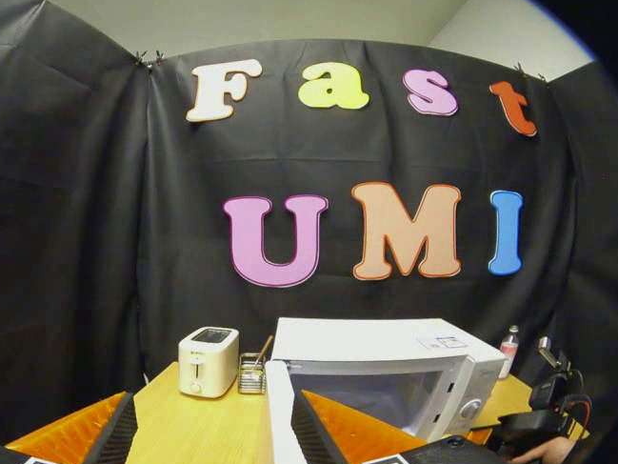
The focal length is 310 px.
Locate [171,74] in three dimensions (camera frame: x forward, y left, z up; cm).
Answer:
(104.2, 50.9, 78.0)

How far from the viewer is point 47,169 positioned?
51.5cm

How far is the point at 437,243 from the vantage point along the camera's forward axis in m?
0.89

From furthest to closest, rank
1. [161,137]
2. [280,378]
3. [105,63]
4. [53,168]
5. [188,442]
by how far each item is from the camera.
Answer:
[161,137]
[105,63]
[53,168]
[188,442]
[280,378]

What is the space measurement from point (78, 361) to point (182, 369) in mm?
310

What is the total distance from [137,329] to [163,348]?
0.12m

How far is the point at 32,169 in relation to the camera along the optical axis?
1.529 ft

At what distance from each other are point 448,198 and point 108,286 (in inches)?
43.48

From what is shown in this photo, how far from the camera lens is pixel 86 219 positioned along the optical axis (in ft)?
2.21

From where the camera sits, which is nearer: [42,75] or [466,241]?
[42,75]

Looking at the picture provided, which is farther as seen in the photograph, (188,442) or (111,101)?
(111,101)

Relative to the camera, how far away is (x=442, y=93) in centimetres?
96.4

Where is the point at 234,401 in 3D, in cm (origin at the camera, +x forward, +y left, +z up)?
(60.9, 15.0, -45.9)

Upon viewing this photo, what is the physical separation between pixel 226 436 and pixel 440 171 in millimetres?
1002

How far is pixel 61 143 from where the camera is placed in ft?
1.84

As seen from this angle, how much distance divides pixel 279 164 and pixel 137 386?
1012 millimetres

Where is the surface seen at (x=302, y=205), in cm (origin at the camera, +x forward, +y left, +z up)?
(92.0, 1.8, 9.1)

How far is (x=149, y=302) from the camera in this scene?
900 mm

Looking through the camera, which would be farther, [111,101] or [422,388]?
[111,101]

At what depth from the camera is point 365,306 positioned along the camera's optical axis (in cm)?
88.1

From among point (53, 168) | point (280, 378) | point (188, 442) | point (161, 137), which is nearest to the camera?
point (280, 378)

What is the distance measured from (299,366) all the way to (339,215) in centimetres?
59.6

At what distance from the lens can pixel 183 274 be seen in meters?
0.91
